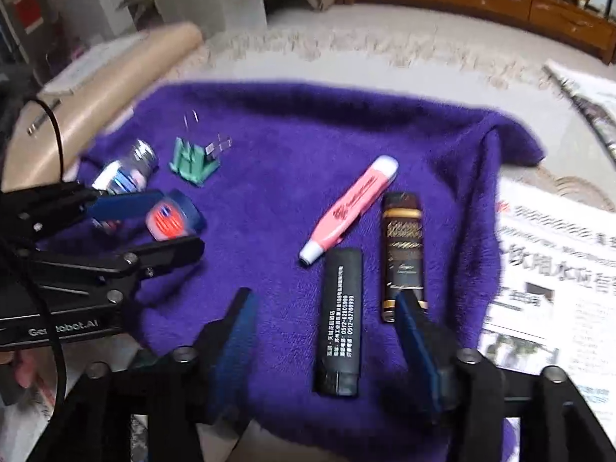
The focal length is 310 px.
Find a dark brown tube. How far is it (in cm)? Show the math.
Location: (401, 215)
Endpoints: (382, 257), (423, 257)
Size in the image = 423 - 382 = 41 px
Physical size ≈ 2.2 cm
Depth = focal length · physical size / size in the image = 310 · 2.2 / 41 = 16.6 cm
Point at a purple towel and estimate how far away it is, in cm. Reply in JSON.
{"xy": [304, 141], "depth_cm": 23.7}
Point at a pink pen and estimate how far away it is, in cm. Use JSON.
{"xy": [376, 179], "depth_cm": 19.0}
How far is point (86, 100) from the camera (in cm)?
31.7
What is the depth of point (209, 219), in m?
0.203
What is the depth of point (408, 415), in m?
0.118
